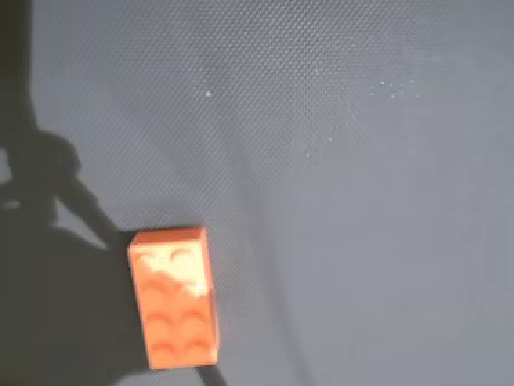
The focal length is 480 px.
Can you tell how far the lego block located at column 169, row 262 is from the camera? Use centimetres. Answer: Somewhere near 11.3 centimetres.
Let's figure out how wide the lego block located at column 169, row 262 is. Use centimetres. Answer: About 1.8 centimetres, judging by the image.
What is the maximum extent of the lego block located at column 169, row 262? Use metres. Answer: Approximately 0.035 metres.
